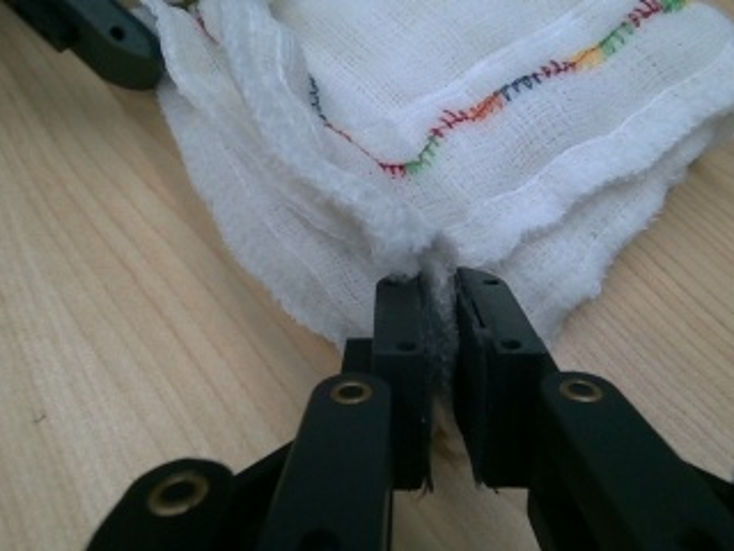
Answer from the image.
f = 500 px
(1) How far does the surface at <8, 444> lie from the point of view of this shot?
(A) 2.5 centimetres
(B) 10.4 centimetres
(C) 5.1 centimetres
Solution: B
(2) Distance of the surface at <446, 368> from the lens?
(A) 9.1 centimetres
(B) 4.6 centimetres
Solution: A
(3) Please tell me the depth of the surface at <654, 193> as seen from the camera.
(A) 11.0 centimetres
(B) 5.3 centimetres
Solution: A
(4) Looking at this photo, what's the depth of the surface at <457, 205>?
(A) 10.4 centimetres
(B) 2.9 centimetres
(C) 19.5 centimetres
(D) 5.5 centimetres
Solution: A
